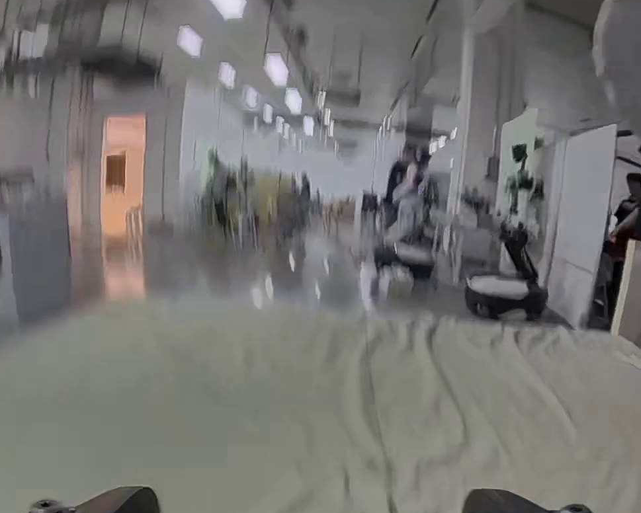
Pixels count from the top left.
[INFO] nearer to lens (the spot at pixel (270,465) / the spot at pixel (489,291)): spot at pixel (270,465)
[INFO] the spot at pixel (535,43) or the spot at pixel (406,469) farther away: spot at pixel (535,43)
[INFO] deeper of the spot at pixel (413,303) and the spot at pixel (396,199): spot at pixel (396,199)
